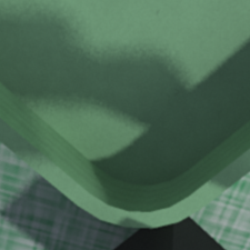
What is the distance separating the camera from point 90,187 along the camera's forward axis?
0.150 m

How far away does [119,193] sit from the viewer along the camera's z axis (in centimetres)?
15.5

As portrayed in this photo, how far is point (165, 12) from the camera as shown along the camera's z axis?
140 mm

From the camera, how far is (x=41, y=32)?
0.479ft

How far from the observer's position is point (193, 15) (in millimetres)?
140
